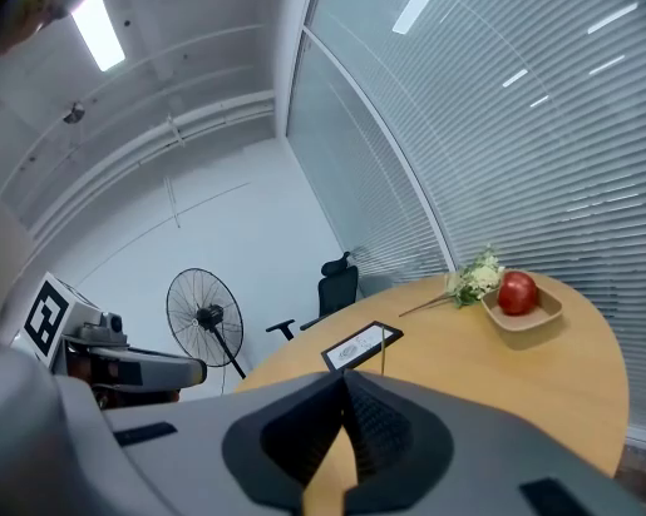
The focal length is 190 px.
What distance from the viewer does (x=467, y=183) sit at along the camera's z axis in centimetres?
51.0

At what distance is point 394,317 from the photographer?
21.35 inches

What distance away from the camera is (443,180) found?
1.943ft

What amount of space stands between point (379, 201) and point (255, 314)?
140.4 centimetres

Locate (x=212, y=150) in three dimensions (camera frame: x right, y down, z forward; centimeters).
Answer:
(-123.0, -120.2, 186.1)

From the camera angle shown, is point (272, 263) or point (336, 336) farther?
point (272, 263)

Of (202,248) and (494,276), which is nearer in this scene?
(494,276)

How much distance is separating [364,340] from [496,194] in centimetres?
59.1

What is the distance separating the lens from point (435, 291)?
568 mm

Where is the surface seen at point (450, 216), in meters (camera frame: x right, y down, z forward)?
(0.476, -0.169, 0.620)

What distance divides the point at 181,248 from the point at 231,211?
0.616 metres

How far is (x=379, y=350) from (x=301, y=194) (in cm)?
168.9

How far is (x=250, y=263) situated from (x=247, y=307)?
40.1 centimetres

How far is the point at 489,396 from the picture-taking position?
0.149m

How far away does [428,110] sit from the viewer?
51.8 cm

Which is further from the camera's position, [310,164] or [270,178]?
[270,178]

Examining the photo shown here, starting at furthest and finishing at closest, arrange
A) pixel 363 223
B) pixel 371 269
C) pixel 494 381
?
pixel 371 269
pixel 363 223
pixel 494 381

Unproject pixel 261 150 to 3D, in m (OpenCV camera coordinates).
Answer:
(-0.667, -1.154, 1.899)

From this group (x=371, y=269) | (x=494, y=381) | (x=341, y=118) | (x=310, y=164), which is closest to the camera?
(x=494, y=381)

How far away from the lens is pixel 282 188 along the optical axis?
1.832m

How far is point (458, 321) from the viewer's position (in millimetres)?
347

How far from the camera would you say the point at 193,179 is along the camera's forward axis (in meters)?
1.785

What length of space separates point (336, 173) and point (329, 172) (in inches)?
4.27
